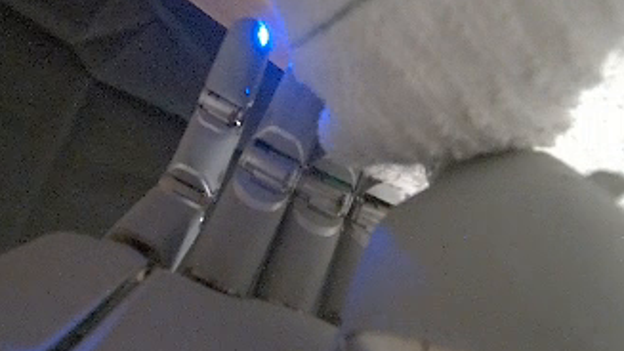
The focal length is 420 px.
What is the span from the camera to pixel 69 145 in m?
0.39

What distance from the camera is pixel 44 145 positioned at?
38.6cm

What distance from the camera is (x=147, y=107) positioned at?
399mm

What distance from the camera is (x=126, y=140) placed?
397 millimetres

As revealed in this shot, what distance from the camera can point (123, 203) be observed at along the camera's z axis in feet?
1.31

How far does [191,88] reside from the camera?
15.94 inches

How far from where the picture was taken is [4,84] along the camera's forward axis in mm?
379

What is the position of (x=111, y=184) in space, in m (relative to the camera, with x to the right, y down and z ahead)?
(-0.188, 0.008, 0.397)

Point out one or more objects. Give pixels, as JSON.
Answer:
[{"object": "cloth", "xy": [590, 10]}]

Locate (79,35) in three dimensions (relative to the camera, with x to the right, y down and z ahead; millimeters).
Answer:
(-210, -116, 387)

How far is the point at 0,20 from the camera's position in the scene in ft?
1.24
